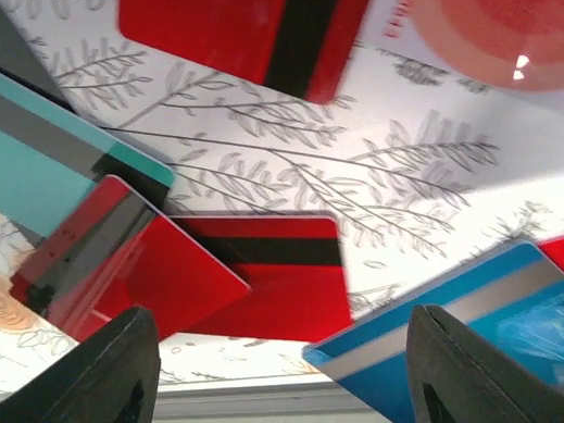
Sweeping the blue credit card at (505, 293) away from the red card at (278, 249) means moving it which way in the image, right or left? -> right
Which is horizontally closer to the left edge of the image, the red card at (278, 249) or the blue credit card at (505, 293)? -> the red card
